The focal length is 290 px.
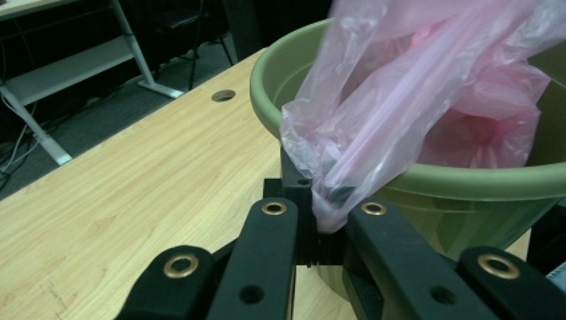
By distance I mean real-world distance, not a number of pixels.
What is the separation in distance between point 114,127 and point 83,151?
231 mm

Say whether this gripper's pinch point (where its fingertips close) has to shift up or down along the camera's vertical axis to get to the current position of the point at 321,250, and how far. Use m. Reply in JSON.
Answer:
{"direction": "down", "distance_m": 0.021}

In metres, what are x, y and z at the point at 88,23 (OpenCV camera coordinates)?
(-1.166, -0.824, 1.730)

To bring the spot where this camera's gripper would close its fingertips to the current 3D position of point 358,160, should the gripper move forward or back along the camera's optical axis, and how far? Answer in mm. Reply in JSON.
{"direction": "back", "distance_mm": 20}

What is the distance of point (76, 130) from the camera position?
5.890ft

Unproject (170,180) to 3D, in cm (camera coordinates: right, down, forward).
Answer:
(-15.9, 3.0, 41.2)

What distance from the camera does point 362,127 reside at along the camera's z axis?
9.8 centimetres

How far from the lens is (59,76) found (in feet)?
5.399

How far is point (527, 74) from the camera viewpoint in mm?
130

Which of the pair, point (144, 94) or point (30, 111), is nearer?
point (30, 111)

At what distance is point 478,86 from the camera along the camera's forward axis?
0.127m

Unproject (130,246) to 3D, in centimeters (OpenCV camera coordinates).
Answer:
(-17.7, 10.1, 33.5)

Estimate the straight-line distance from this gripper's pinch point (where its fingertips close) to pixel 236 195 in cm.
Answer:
27.7

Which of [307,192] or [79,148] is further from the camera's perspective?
[79,148]

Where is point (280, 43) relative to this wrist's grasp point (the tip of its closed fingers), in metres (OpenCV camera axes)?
(-0.011, -0.099, 0.115)

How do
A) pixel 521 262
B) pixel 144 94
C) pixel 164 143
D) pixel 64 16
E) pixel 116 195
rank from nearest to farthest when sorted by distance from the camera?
pixel 521 262 → pixel 116 195 → pixel 164 143 → pixel 64 16 → pixel 144 94

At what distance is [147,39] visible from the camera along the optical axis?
2034 mm

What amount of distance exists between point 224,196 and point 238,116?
191 mm

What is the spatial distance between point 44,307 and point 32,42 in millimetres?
1887

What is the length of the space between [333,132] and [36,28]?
2.121m

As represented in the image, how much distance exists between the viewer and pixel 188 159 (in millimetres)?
444

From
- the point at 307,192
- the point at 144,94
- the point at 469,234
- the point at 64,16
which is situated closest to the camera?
the point at 307,192

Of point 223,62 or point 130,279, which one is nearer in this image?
point 130,279

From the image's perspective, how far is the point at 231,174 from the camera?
0.409 metres

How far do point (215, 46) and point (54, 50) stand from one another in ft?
3.859

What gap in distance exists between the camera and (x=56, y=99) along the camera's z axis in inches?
71.31

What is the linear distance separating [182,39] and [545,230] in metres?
2.392
